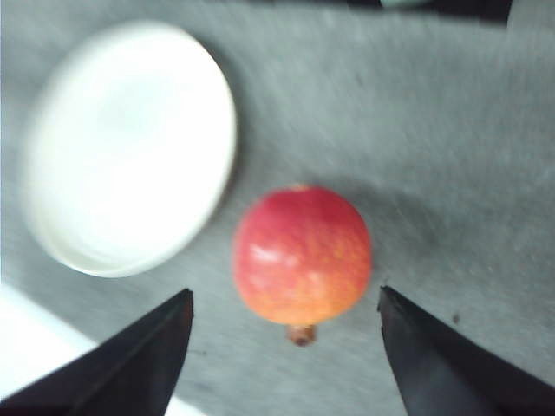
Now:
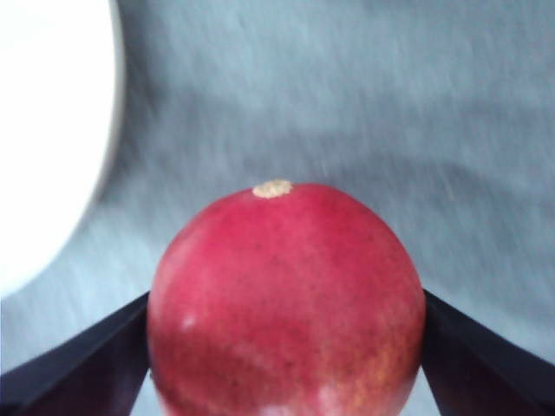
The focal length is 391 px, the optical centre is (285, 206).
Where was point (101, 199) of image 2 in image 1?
[211, 220]
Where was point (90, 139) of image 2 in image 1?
[212, 185]
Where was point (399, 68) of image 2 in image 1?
[370, 149]
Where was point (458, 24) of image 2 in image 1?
[397, 128]
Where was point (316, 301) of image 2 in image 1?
[307, 218]
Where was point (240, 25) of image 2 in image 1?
[292, 131]
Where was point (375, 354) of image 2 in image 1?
[331, 242]
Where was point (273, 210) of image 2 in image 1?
[295, 193]
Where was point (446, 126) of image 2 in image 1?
[394, 176]
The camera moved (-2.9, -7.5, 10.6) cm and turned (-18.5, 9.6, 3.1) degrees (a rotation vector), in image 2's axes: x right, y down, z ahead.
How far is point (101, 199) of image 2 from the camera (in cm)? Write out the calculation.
In image 1: (211, 220)
Lens distortion: small
Corrected for the turn = (211, 220) rotated by (18.5, -9.6, -3.1) degrees = (132, 94)
Parallax in y = 94 - 199 = -105 px
Pixels from centre = 94 - 206 = -112 px
Depth = (focal length * move down - pixels from centre * move ahead) / parallax = (391 * (-7.5) - (-112) * 10.6) / (-105) = (-2932.5 - (-1187.2)) / (-105) = -1745.3 / (-105) = 16.6 cm
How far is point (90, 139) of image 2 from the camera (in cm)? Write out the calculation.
In image 1: (212, 185)
Lens distortion: small
Corrected for the turn = (212, 185) rotated by (18.5, -9.6, -3.1) degrees = (128, 53)
Parallax in y = 53 - 139 = -86 px
Pixels from centre = 53 - 206 = -153 px
Depth = (focal length * move down - pixels from centre * move ahead) / parallax = (391 * (-7.5) - (-153) * 10.6) / (-86) = (-2932.5 - (-1621.8)) / (-86) = -1310.7 / (-86) = 15.2 cm
